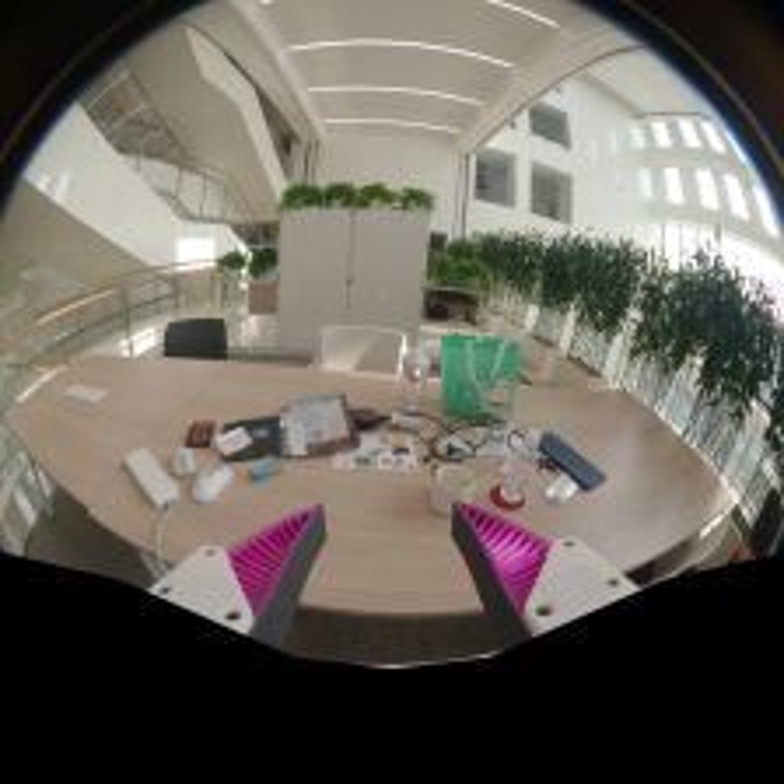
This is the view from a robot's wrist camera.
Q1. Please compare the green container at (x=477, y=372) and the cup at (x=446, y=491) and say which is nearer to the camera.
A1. The cup.

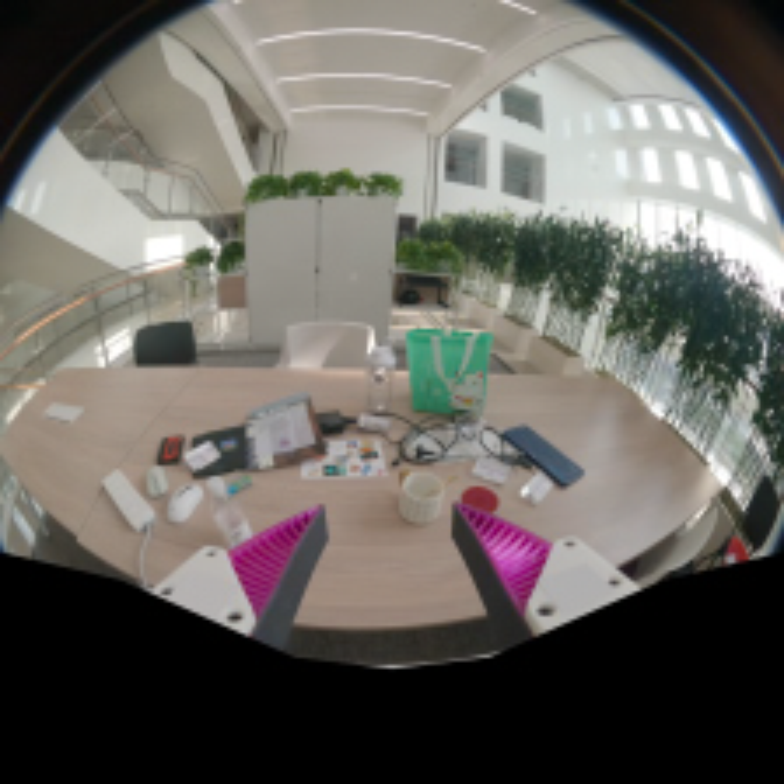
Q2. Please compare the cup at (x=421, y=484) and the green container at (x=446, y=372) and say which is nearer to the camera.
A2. The cup.

